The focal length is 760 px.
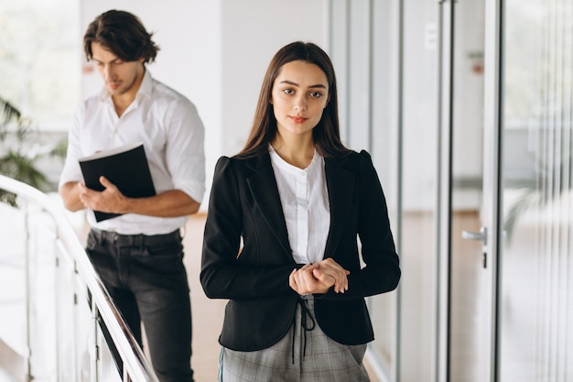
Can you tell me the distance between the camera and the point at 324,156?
5.83 ft

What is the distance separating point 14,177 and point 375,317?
3832 millimetres

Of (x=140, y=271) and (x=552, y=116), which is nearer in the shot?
(x=552, y=116)

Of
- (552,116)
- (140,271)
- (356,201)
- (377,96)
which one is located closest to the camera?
(356,201)

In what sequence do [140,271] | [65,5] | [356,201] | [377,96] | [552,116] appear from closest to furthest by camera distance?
[356,201], [552,116], [140,271], [377,96], [65,5]

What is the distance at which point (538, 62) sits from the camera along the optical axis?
2139 mm

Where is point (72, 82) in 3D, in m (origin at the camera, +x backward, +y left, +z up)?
(-13.07, 3.66, 1.85)

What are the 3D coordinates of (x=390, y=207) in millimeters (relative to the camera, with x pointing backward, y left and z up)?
(-4164, -567, -90)

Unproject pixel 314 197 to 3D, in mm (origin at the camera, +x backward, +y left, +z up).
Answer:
(-1739, -64, -15)

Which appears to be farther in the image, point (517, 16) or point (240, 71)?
point (240, 71)

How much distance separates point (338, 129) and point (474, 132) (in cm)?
103

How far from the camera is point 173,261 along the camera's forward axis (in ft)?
9.34

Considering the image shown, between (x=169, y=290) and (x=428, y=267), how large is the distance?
1.23m

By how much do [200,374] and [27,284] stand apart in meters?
1.14

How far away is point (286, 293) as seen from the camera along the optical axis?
5.47ft

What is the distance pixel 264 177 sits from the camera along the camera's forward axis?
169cm

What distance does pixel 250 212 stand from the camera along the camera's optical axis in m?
1.69

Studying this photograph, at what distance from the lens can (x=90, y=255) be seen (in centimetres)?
285

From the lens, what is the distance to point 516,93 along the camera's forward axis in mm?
2295

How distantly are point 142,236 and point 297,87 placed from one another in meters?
1.28

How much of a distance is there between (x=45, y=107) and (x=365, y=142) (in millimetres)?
9284

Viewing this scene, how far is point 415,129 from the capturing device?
360 cm

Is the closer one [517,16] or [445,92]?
[517,16]
